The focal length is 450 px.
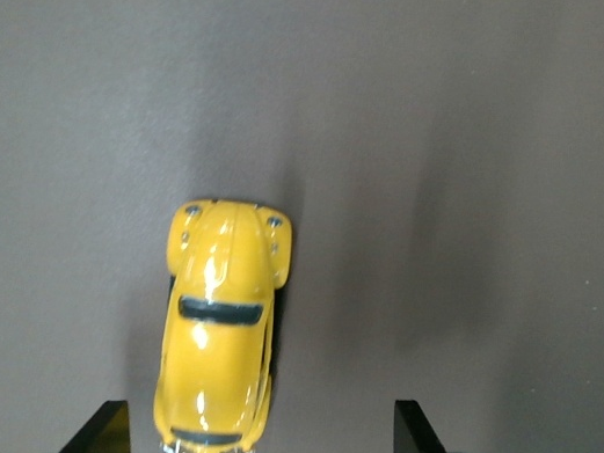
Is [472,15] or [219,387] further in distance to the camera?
[472,15]

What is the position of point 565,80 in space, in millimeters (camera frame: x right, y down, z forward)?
(111, -61, 192)

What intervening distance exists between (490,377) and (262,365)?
0.106 m

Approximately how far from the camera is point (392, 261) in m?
0.193

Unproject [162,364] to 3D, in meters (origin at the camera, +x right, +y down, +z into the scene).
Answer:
(-0.053, 0.053, 0.168)

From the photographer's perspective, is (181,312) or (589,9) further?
(589,9)

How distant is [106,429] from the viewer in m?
0.130

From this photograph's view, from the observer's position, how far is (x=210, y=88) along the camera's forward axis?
0.591 ft

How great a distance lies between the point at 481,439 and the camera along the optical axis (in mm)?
205

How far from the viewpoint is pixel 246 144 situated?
7.24 inches

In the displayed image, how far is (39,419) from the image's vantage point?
187 mm

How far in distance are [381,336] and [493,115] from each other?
105 millimetres

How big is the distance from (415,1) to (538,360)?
0.541 ft

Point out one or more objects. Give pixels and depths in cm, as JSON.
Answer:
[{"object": "car", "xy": [217, 333], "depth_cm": 16.1}]

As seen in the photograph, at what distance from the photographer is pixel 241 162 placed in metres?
0.185

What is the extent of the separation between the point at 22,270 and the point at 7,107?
0.065 m

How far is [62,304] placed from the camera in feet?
0.601
